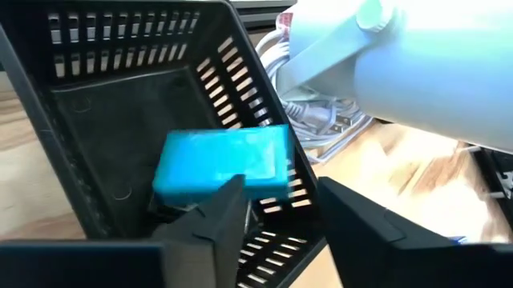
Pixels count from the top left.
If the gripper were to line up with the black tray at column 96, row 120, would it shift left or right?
left
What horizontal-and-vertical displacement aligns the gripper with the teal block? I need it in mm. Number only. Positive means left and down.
(29, -5)
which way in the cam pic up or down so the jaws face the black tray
up
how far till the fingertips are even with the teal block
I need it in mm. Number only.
23
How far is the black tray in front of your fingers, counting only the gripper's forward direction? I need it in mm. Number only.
39
